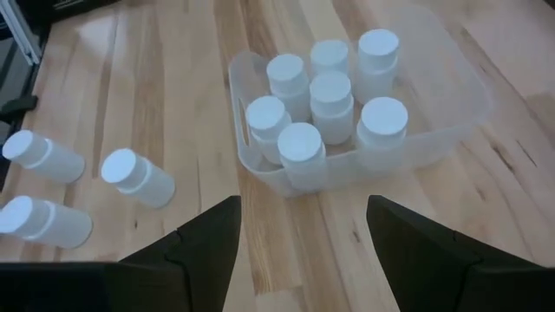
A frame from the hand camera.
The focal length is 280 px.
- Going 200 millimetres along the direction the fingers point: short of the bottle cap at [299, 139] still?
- No
